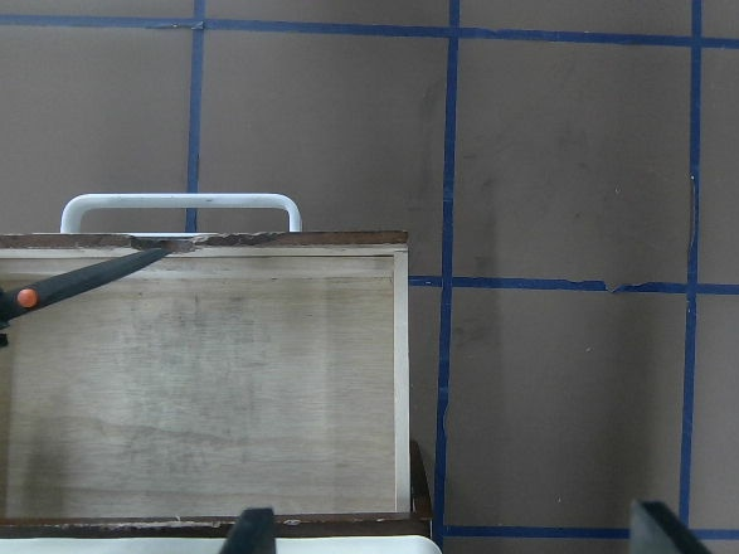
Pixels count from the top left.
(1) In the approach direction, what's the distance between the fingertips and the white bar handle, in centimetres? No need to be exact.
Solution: Roughly 26 centimetres.
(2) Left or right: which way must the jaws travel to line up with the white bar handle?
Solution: Left.
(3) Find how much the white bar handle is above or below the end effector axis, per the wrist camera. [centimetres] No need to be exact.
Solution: Up by 11 centimetres.
